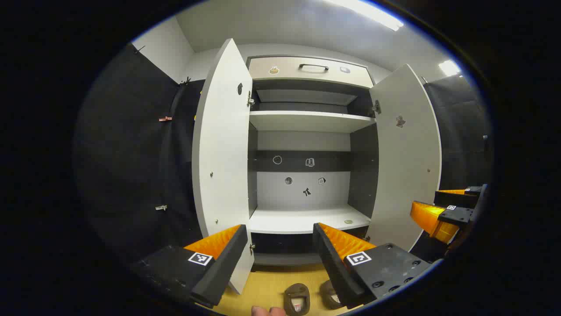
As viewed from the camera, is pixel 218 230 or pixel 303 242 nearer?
pixel 218 230

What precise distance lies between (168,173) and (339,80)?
3.763 ft

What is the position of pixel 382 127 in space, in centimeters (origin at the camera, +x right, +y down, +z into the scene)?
(36.9, -13.9, 39.7)

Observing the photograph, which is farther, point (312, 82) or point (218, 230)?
point (312, 82)

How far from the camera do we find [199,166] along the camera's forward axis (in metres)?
0.18

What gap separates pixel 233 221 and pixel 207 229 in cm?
13.2

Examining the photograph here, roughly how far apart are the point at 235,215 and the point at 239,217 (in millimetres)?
36

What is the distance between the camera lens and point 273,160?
0.70 m

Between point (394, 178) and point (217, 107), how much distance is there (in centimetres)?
51.8

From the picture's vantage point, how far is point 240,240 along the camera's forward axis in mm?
119

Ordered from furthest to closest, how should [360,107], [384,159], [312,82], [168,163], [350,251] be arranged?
1. [168,163]
2. [360,107]
3. [312,82]
4. [384,159]
5. [350,251]

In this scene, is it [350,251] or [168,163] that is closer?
[350,251]

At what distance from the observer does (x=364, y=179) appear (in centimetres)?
53.9

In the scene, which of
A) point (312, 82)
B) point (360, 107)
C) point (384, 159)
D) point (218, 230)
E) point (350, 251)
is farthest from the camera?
point (360, 107)

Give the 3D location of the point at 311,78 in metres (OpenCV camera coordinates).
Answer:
(0.113, -0.343, 0.426)

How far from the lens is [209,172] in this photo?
20.8 cm

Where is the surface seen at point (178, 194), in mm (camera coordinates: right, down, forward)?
(-723, 271, 773)

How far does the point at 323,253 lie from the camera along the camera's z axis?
0.304 ft

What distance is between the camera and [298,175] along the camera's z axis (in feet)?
2.30

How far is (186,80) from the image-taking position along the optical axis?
80.8cm

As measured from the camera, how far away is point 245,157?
41.9 centimetres

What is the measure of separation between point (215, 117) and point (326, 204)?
2.273 feet

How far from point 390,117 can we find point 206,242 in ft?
1.84
